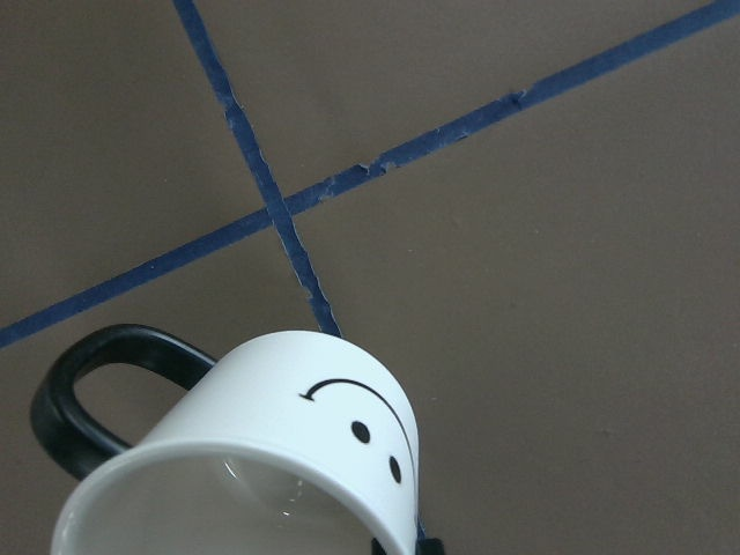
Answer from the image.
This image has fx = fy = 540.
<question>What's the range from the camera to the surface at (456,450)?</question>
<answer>about 274 millimetres</answer>
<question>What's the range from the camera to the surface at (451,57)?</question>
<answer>about 262 millimetres</answer>
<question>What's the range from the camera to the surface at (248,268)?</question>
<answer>about 281 millimetres</answer>
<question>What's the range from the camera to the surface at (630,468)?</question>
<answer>about 265 millimetres</answer>
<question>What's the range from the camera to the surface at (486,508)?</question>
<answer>about 274 millimetres</answer>
